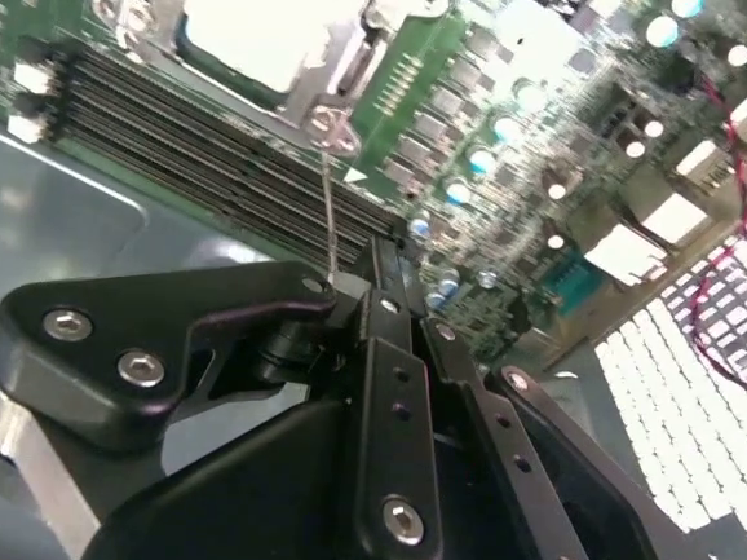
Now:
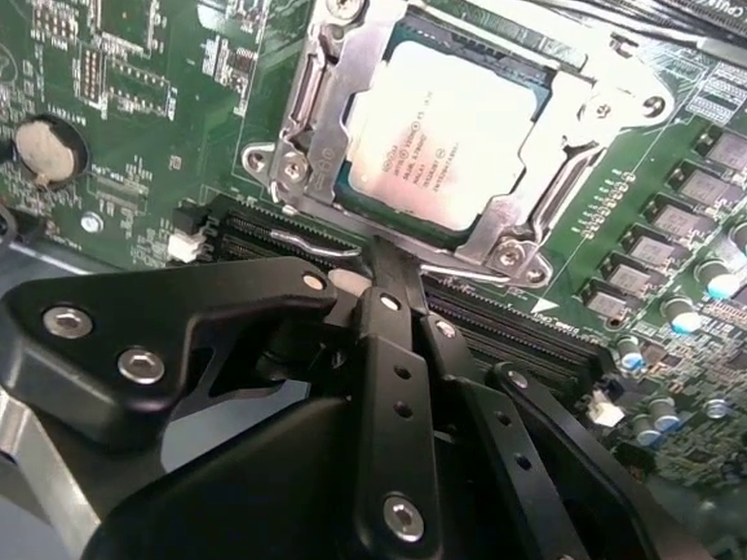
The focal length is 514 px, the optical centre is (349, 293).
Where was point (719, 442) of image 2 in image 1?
[492, 313]
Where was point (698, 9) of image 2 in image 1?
out of view
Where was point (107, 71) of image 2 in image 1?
out of view
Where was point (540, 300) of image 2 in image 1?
[351, 169]
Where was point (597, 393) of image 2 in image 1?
hidden
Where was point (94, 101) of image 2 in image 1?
out of view
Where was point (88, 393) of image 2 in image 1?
on the gripper
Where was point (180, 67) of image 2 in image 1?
out of view
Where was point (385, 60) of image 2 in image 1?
out of view
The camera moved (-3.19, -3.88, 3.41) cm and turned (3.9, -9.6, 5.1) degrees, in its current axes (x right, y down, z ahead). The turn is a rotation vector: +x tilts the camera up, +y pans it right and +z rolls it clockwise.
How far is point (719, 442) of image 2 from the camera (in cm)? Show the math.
In image 1: (492, 313)
Lens distortion: small
Without the rotation = (492, 313) rotated by (-3.9, 9.6, -5.1) degrees = (594, 333)
Disparity in x = 594 − 719 = -125 px
Pixels from centre = 594 − 349 = 245 px
Depth = (focal length × move right − pixels from centre × move ahead) ÷ disparity = (514 × (-3.19) − 245 × 3.41) ÷ (-125) = (-1639.66 − 835.45) ÷ (-125) = -2475.11 ÷ (-125) = 19.8 cm
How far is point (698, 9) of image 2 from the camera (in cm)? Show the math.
In image 1: out of view, so can't triangulate
Depth ≈ 11.6 cm
